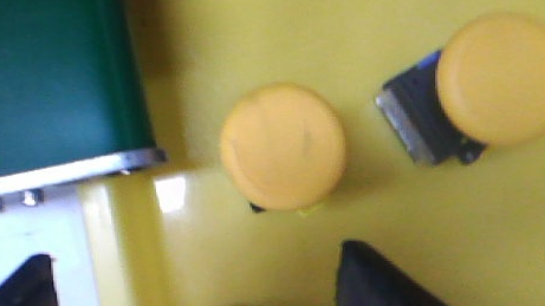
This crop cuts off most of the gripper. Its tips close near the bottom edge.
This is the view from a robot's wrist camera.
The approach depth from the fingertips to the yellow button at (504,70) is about 0.07 meters.
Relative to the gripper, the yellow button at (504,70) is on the right.
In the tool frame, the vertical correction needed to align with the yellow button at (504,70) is 0.03 meters up.
